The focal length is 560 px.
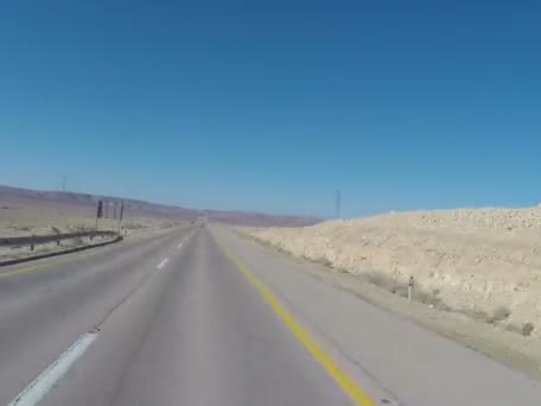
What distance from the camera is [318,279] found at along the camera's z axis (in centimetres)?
2070

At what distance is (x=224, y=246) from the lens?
4398 cm

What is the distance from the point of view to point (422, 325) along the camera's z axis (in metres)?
11.2

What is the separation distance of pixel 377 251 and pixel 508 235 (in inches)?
401

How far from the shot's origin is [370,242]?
39.6 metres

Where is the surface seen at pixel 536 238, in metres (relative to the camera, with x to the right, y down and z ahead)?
(16.50, 2.17, 35.18)

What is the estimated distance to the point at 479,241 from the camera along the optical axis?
34233 millimetres

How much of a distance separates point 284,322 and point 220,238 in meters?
53.9

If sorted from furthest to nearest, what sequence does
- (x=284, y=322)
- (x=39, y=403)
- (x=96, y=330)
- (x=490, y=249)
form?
(x=490, y=249)
(x=284, y=322)
(x=96, y=330)
(x=39, y=403)

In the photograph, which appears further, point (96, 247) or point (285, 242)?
point (285, 242)

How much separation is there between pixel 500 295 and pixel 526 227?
82.8ft

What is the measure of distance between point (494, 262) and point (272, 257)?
13.7 metres

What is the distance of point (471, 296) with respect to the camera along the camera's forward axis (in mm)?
19790

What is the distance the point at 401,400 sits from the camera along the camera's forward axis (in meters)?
5.75

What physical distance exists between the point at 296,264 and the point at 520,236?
16.3 meters

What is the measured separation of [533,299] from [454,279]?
4.94 meters

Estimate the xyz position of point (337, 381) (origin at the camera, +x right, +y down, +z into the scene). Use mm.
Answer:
(759, 2028, 6343)

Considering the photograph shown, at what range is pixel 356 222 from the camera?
68200 mm

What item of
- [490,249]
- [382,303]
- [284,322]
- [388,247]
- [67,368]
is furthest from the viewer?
[388,247]

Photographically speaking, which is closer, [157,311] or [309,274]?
[157,311]

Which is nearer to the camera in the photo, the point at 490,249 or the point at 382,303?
the point at 382,303

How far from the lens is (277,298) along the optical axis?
14.0 meters

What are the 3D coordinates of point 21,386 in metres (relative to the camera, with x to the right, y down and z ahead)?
(-2.45, 1.81, 5.38)
